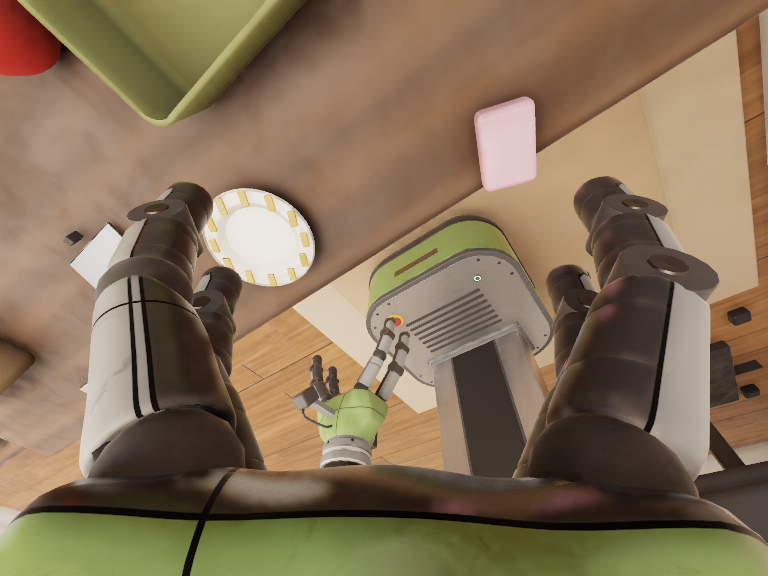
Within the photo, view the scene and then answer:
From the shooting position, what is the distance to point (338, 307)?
1.26m

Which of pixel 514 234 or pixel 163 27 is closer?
pixel 163 27

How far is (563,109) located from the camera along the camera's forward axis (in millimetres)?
185

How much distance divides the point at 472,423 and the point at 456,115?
31.01 inches

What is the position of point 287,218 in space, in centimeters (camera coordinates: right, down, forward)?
(-6.3, -4.5, 21.9)

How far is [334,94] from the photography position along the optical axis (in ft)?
0.60

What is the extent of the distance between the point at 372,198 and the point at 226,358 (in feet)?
0.47

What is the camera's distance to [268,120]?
192 millimetres

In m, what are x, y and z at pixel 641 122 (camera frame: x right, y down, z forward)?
(0.649, -0.417, 0.847)

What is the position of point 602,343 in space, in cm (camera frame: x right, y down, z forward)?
(3.7, 0.9, 5.6)

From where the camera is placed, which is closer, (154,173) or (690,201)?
(154,173)

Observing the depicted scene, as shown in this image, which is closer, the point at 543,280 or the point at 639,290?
the point at 639,290

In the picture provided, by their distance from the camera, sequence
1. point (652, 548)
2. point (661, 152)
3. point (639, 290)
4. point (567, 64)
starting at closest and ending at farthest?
point (652, 548)
point (639, 290)
point (567, 64)
point (661, 152)

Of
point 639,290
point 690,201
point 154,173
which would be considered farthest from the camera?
point 690,201

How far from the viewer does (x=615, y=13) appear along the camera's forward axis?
0.16 meters

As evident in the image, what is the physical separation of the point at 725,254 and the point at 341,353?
1.39 m

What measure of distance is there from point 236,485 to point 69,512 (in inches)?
0.56

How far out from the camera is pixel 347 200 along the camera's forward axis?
0.722ft

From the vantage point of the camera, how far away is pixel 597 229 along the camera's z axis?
0.318 feet

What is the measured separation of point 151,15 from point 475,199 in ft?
3.00

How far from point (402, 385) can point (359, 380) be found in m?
1.17

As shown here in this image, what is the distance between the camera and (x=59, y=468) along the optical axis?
2213mm

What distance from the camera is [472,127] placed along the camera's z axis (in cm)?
19.1
